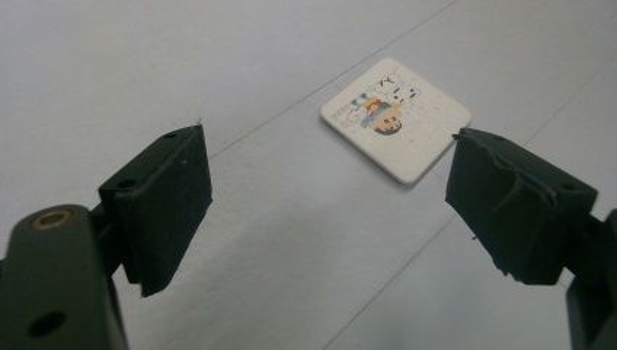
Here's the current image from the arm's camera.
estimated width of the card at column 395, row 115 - 0.057 m
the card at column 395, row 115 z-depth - 0.154 m
